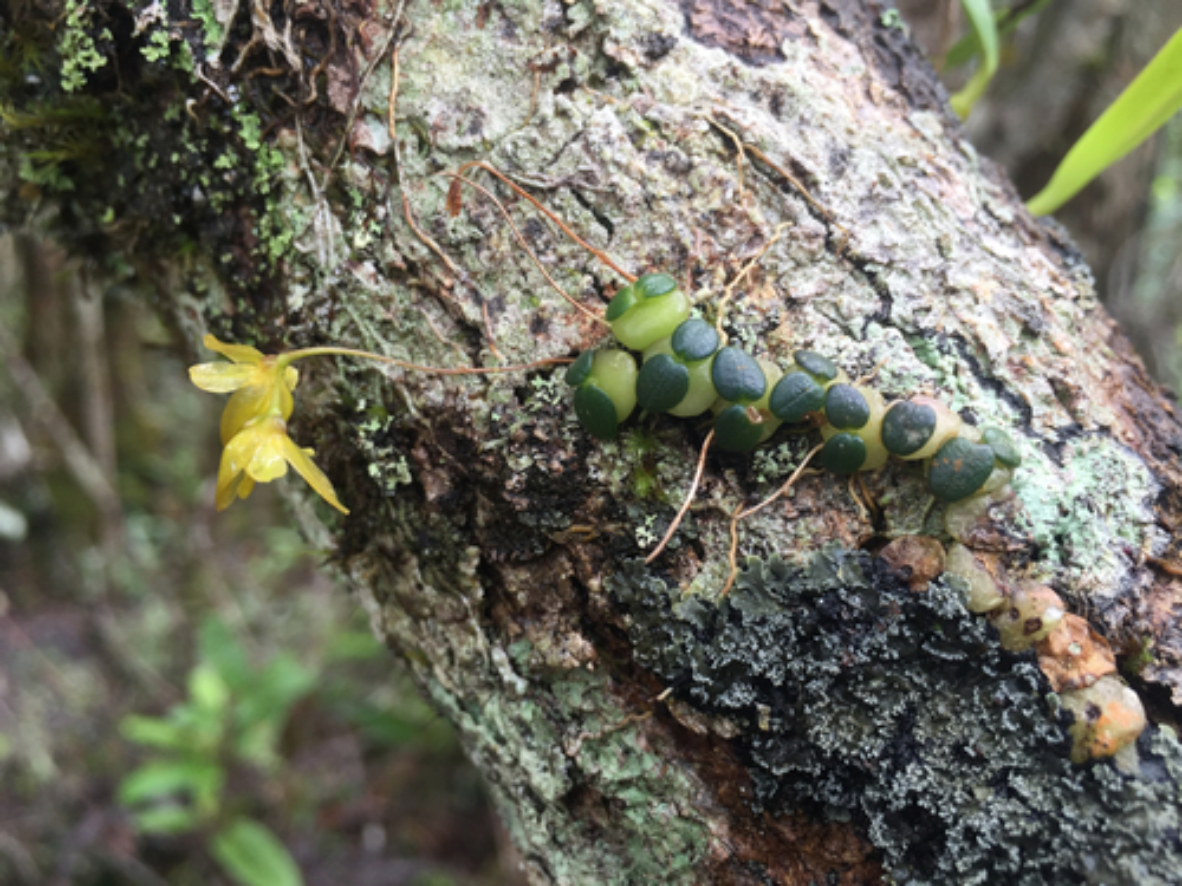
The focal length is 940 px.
- est. distance pixel [698, 187] to the cluster of green pseudobulbs at pixel [771, 398]: 3.3 cm.
- far object pixel [708, 190] vs pixel [121, 152]: Pixel [121, 152].
- depth to the cluster of green pseudobulbs at pixel [771, 398]: 12.7 cm.
- range pixel [121, 152] to pixel [708, 190]: 9.9 cm.
- depth of pixel [698, 187]: 13.6 cm.
- pixel [547, 537] observed depth: 13.3 cm.
